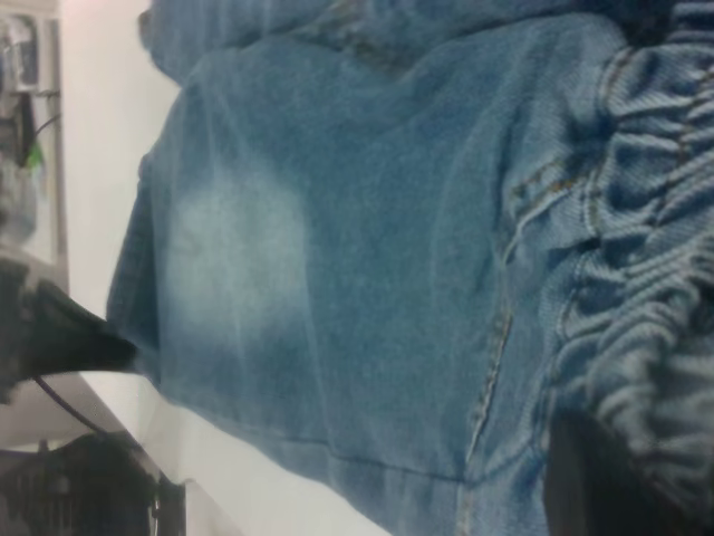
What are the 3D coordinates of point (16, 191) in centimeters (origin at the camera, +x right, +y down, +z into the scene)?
(-85.9, -21.1, 175.8)

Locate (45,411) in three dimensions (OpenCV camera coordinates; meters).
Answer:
(-1.159, 0.523, 2.596)

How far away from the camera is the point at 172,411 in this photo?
563 millimetres

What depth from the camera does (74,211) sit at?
793mm

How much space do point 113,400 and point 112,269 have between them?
14.4cm

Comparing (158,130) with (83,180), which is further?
(83,180)

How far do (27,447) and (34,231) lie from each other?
4.089 ft

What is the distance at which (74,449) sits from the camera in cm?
235.9

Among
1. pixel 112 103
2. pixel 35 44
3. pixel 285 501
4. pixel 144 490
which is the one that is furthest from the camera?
pixel 144 490

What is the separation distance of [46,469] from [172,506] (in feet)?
1.474

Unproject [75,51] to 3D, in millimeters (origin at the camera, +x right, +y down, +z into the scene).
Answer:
(-298, -240, 740)

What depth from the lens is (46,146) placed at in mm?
1451

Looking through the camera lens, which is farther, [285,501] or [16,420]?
[16,420]

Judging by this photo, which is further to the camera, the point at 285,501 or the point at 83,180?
the point at 83,180

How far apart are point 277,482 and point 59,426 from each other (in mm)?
2509

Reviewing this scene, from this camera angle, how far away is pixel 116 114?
24.88 inches

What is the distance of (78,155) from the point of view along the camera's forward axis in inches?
29.74

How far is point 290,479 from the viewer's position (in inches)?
15.67

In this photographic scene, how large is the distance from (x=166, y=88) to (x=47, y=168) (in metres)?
1.065

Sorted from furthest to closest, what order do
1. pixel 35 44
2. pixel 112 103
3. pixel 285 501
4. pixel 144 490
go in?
pixel 144 490, pixel 35 44, pixel 112 103, pixel 285 501

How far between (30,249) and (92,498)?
90.5cm

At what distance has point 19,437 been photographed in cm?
256.0

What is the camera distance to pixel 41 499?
221.1cm
